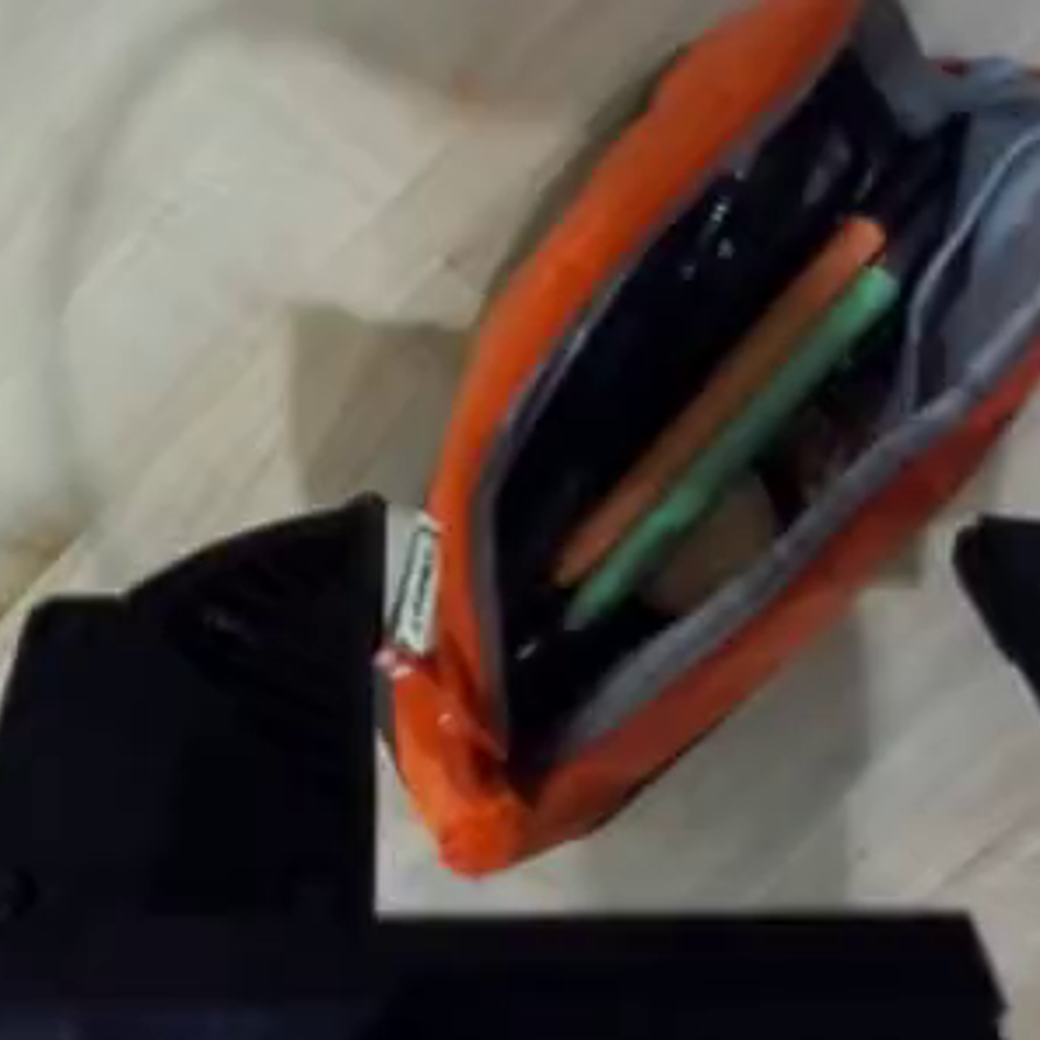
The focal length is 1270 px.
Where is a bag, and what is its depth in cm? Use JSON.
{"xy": [950, 169], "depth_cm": 29.8}
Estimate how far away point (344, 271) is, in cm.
34.7
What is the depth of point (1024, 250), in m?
0.263
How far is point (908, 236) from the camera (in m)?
0.302
